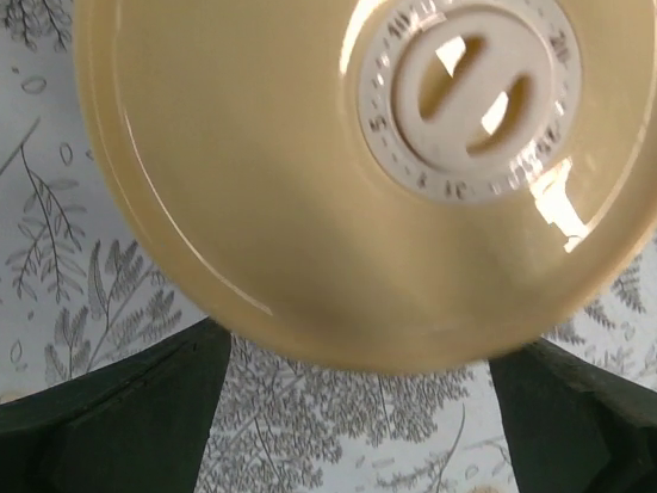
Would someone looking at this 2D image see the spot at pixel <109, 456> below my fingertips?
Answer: yes
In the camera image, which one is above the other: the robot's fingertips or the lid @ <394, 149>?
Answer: the lid @ <394, 149>
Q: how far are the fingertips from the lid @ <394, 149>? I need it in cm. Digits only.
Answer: 6.8
